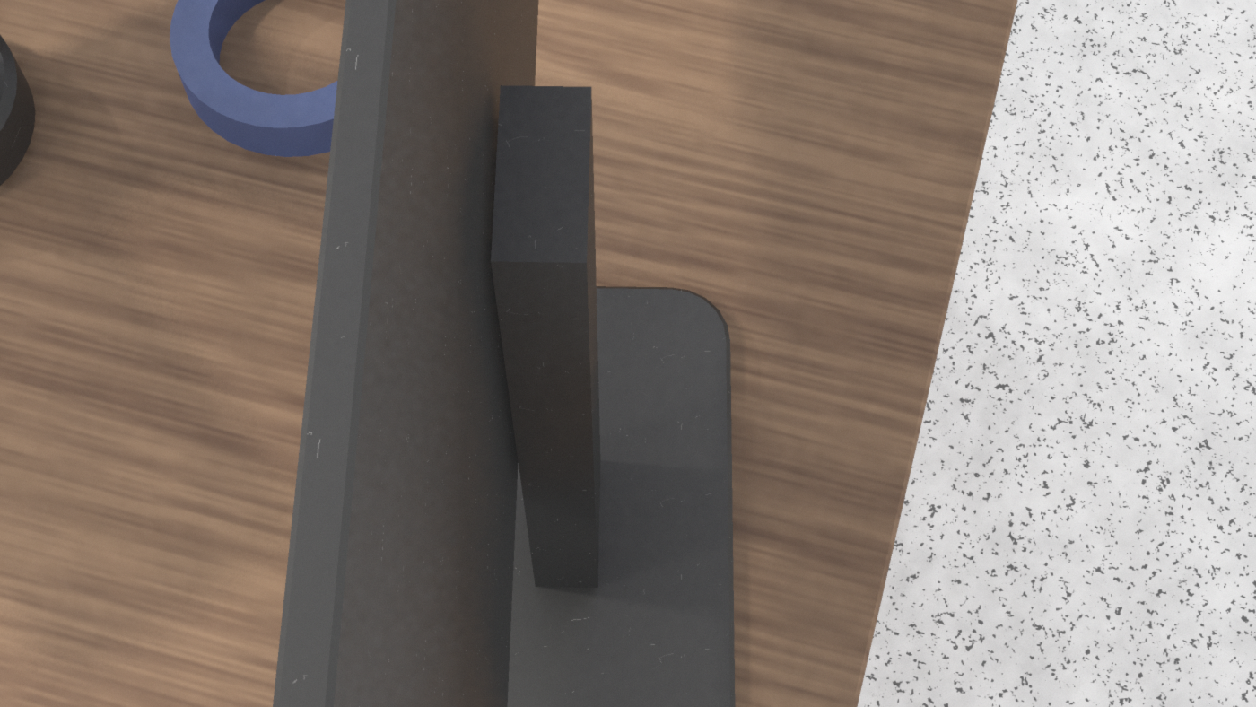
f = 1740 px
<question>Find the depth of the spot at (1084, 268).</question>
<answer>162.0 cm</answer>
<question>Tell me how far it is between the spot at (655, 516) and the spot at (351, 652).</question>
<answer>47.1 cm</answer>
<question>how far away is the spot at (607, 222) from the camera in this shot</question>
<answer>78.1 cm</answer>
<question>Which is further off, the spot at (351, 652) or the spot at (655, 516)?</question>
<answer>The spot at (655, 516)</answer>
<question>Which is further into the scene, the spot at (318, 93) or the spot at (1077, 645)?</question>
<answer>The spot at (1077, 645)</answer>
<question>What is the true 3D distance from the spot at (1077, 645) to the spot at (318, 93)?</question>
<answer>92.9 cm</answer>
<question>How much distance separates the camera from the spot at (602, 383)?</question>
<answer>73.6 cm</answer>
